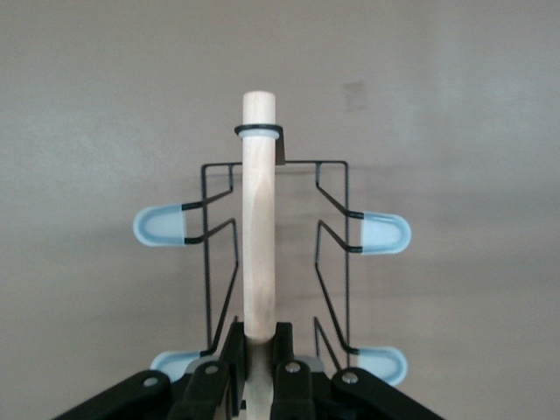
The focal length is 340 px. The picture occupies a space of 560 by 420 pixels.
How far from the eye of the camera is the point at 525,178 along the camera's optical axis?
0.34 metres

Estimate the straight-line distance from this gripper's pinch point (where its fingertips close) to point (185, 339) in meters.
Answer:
0.26

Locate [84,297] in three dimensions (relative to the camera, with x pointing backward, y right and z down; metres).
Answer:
(-0.392, -0.231, 0.097)

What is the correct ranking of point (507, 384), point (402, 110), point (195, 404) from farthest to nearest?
point (507, 384)
point (402, 110)
point (195, 404)

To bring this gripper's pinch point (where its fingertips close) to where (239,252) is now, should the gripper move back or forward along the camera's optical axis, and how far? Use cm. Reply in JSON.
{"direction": "forward", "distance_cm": 20.8}

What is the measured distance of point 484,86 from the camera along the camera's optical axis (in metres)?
0.34

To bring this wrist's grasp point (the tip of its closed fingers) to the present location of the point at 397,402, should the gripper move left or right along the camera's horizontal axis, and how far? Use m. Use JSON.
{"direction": "right", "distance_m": 0.043}

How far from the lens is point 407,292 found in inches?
14.45

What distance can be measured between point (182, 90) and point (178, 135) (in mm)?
47

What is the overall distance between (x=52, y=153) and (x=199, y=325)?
0.831 ft

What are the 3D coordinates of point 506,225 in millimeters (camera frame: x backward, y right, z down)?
(-352, 234, 12)

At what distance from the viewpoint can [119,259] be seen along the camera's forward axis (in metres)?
0.38

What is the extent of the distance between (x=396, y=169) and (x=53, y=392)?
0.48m

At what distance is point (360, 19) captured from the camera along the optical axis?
0.34 metres

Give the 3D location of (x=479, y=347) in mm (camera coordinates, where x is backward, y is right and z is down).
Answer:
(-369, 217, 147)

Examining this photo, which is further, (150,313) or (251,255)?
(150,313)

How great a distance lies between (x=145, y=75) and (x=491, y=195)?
0.38 meters

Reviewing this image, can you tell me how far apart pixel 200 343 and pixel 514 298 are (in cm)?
34.9

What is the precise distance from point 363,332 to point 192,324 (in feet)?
0.63

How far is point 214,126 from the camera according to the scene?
0.36 metres

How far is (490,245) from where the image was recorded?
0.35m

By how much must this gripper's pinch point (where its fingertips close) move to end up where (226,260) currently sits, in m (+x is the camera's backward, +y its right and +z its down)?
(-0.211, -0.052, -0.011)

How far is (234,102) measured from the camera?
0.35 m

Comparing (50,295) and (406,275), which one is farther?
(50,295)

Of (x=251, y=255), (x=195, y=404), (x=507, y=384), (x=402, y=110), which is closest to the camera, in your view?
(x=195, y=404)

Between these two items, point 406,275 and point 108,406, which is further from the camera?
point 406,275

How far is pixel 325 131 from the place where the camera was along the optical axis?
35.3cm
